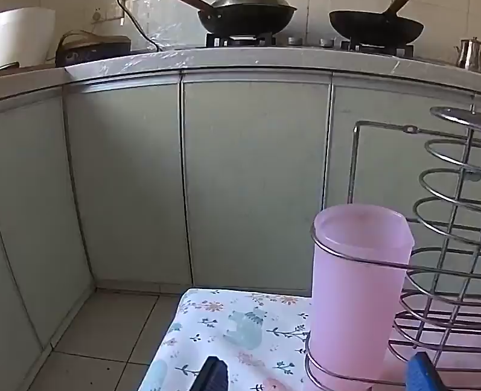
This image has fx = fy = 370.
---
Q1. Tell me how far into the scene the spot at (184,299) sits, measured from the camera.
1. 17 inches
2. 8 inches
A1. 1

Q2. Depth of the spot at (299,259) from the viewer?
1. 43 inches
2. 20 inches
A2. 1

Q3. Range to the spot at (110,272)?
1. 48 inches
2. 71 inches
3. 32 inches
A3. 1

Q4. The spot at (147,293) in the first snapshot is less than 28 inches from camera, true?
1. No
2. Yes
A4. 1

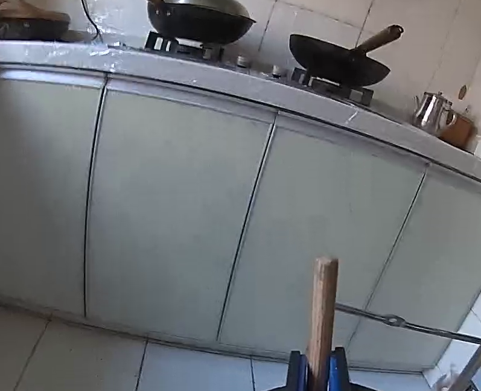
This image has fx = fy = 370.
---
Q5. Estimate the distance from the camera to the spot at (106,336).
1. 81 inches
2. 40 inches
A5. 2

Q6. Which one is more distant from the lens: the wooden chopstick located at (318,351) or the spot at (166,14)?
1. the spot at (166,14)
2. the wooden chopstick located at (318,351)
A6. 1

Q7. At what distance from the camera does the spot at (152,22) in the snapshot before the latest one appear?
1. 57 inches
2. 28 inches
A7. 1

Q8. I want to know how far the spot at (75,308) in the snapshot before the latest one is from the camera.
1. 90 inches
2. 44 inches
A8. 2

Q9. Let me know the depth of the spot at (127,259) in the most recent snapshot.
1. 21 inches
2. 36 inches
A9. 2

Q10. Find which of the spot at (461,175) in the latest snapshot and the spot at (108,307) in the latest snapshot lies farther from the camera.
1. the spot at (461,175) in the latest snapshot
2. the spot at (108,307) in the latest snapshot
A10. 2

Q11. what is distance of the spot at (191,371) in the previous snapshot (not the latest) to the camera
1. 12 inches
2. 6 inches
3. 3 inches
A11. 1

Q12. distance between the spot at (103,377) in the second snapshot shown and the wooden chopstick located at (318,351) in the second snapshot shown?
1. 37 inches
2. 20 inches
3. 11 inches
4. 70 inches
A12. 1

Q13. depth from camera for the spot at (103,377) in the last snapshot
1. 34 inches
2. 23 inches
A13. 1

